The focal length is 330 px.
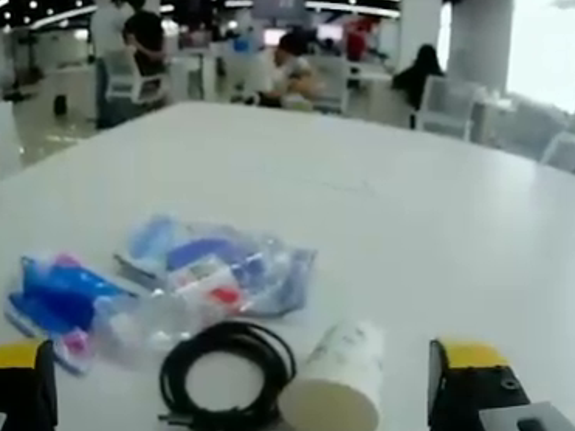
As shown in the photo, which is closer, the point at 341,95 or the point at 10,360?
the point at 10,360

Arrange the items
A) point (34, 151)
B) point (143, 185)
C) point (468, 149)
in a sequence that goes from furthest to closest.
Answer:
1. point (34, 151)
2. point (468, 149)
3. point (143, 185)

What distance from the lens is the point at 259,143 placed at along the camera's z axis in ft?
2.63

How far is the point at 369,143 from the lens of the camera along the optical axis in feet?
2.90

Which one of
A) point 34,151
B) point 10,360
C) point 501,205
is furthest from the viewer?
point 34,151

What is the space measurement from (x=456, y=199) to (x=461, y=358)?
1.972 feet

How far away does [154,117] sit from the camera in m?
1.00

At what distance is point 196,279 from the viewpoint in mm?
264

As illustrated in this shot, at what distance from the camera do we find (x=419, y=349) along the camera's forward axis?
0.945 feet

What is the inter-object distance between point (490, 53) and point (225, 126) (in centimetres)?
480.3

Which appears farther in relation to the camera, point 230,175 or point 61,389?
point 230,175

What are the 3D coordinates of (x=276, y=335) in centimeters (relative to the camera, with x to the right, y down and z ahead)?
(-0.7, 10.3, 27.0)

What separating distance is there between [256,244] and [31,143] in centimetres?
417.1

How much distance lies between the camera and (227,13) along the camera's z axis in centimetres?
451.1

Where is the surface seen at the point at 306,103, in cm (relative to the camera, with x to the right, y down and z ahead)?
(15.8, -85.5, 242.4)

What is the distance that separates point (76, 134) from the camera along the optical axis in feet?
11.07

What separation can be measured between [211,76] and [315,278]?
4071 millimetres

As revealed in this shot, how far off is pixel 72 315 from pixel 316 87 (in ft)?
8.22

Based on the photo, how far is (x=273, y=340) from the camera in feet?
0.95

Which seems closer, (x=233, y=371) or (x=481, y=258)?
(x=233, y=371)

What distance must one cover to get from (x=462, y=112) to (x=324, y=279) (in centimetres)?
264.3

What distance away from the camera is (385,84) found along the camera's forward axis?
282.0cm

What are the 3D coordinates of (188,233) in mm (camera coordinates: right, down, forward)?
(-125, 23, 405)
